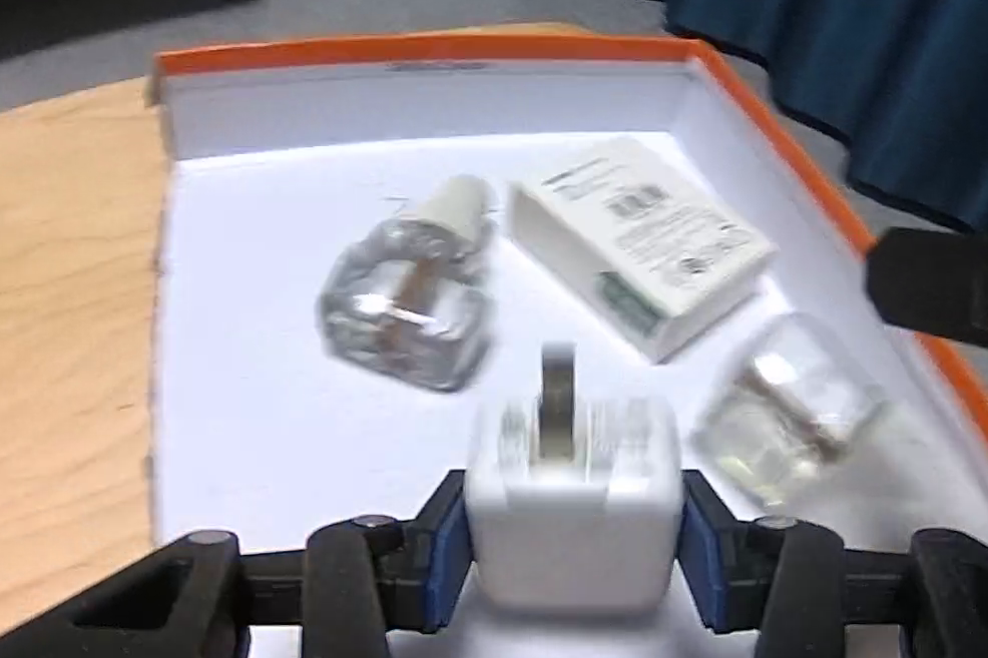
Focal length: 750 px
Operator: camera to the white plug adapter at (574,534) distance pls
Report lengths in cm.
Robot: about 13.0 cm
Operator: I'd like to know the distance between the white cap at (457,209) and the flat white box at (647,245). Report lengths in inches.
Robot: about 2.5 in
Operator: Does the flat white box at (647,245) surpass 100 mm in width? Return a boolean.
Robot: false
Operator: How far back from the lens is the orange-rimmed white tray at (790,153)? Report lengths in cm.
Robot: about 27.3 cm
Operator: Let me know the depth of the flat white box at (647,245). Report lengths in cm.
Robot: about 24.5 cm
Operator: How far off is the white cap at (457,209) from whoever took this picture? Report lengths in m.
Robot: about 0.238 m
